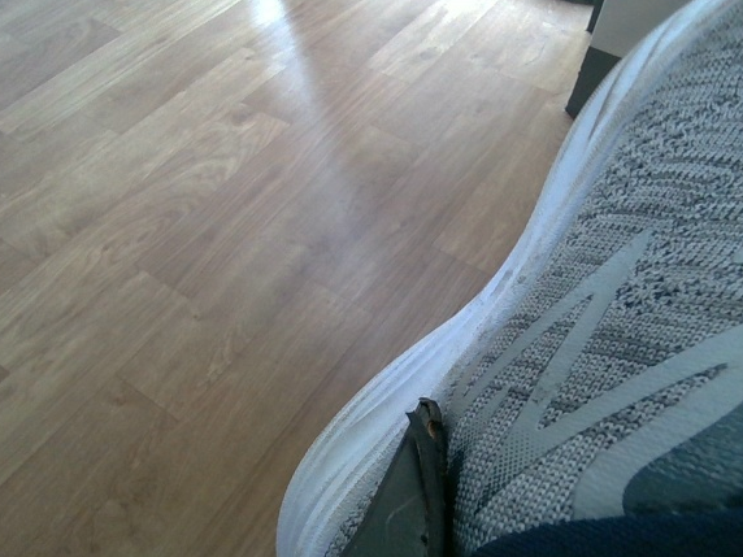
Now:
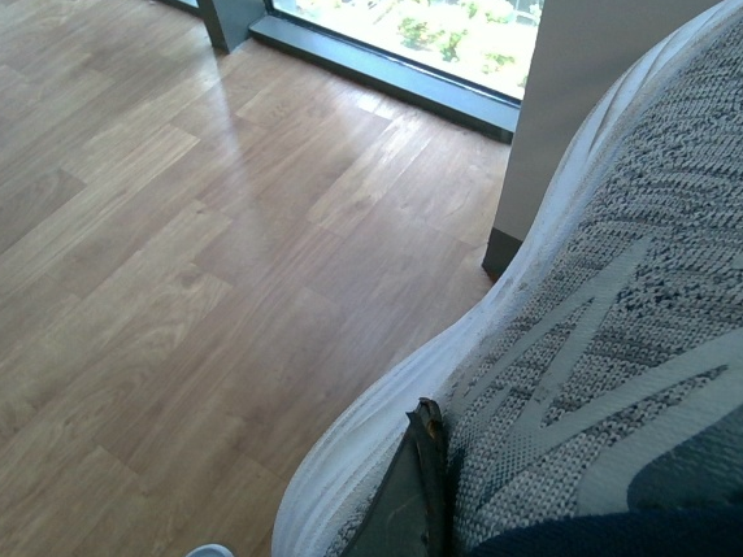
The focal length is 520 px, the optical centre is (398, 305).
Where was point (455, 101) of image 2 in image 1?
hidden
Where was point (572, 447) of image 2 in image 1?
on the gripper
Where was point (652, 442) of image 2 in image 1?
on the gripper
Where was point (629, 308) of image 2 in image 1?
on the gripper
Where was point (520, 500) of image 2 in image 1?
on the gripper
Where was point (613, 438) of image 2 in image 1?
on the gripper
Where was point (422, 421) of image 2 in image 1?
on the gripper
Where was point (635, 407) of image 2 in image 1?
on the gripper
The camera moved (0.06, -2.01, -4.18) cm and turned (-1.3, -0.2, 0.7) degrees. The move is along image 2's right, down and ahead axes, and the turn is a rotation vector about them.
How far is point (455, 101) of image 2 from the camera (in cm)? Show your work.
In image 1: hidden, so can't triangulate
Depth by eye: about 112.4 cm
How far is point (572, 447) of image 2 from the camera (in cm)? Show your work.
In image 1: it moves with the camera, so can't triangulate
Depth by eye: about 6.8 cm
